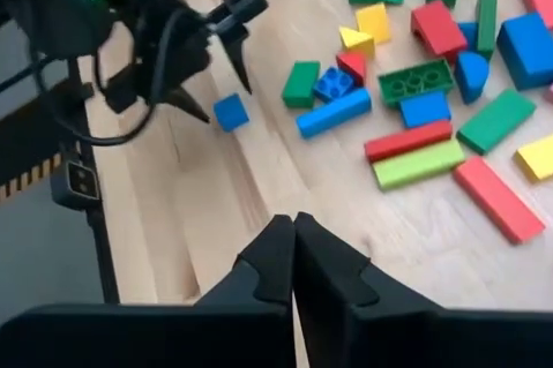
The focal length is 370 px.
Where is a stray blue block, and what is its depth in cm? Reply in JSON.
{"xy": [528, 46], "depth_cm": 32.3}
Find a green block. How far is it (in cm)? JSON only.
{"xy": [505, 113], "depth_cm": 32.3}
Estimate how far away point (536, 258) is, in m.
0.289
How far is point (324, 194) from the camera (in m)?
0.364
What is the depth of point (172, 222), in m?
0.410
